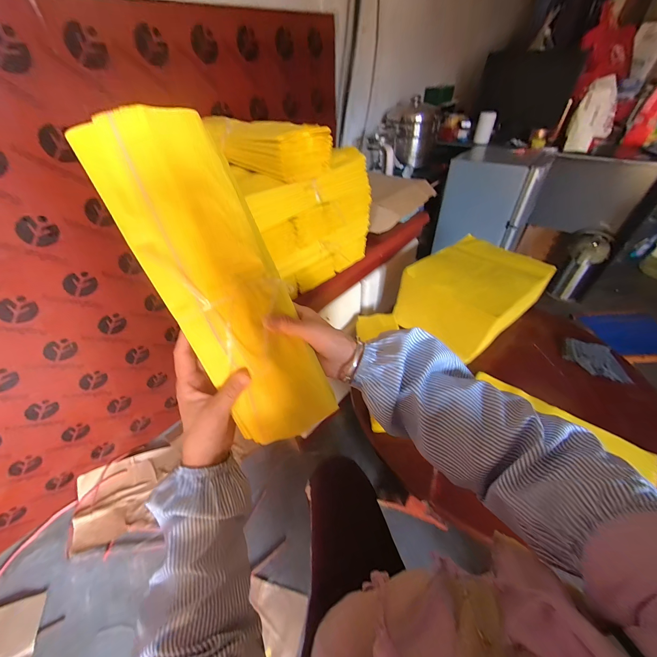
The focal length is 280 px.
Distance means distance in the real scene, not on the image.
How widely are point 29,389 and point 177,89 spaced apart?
89.5cm

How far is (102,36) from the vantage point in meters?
0.575

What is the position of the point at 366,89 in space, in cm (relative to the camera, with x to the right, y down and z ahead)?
(15.4, -96.6, 111.9)

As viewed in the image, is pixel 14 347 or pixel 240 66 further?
pixel 240 66

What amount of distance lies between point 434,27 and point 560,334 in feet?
5.550

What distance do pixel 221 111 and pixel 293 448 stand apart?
1137 millimetres

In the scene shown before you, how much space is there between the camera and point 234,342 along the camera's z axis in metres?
0.294

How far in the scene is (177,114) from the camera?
0.271 m

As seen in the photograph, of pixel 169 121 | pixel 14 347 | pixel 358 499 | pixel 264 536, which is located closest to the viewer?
pixel 169 121

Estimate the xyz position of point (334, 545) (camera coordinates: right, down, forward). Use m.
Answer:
(0.011, 0.396, 0.505)

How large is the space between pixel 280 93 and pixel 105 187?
0.891 metres

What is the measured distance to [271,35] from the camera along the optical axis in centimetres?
78.9

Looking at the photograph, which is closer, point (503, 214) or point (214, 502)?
point (214, 502)

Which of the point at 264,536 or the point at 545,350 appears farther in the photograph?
the point at 264,536

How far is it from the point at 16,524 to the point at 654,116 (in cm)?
306.8

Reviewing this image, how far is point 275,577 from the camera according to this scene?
2.777 ft

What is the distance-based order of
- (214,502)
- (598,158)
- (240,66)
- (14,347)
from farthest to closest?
(598,158) > (240,66) > (14,347) > (214,502)

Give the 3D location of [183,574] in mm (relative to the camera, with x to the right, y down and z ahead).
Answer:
(-150, 253, 285)

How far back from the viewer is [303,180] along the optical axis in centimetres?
52.2

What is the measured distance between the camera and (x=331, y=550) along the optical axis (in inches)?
19.63

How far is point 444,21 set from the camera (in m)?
1.416

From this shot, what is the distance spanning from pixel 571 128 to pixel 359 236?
1545 mm

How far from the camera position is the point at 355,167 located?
1.957 ft
